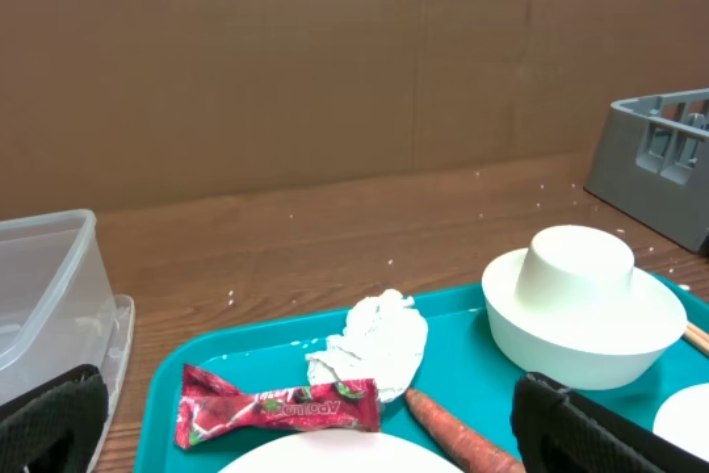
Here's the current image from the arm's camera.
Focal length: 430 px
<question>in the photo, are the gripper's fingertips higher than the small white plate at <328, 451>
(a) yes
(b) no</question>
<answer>a</answer>
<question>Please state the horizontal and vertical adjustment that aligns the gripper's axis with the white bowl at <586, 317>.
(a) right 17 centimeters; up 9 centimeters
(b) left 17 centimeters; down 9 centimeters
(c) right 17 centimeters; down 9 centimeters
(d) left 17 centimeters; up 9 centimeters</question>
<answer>c</answer>
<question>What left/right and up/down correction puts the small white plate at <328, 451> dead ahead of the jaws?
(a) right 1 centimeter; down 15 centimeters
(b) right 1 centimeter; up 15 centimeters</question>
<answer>a</answer>
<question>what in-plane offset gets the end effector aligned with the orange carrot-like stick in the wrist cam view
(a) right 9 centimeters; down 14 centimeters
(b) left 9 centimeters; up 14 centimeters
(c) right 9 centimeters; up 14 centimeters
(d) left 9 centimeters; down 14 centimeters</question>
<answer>a</answer>
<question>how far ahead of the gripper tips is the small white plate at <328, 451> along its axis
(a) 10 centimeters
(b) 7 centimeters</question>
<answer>a</answer>
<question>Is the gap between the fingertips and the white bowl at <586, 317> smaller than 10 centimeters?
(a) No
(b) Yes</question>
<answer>a</answer>
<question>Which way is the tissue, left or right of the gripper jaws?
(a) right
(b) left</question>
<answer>a</answer>
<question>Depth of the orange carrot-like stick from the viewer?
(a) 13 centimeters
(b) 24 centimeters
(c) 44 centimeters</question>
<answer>b</answer>
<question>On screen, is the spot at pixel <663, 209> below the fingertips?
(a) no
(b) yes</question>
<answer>a</answer>
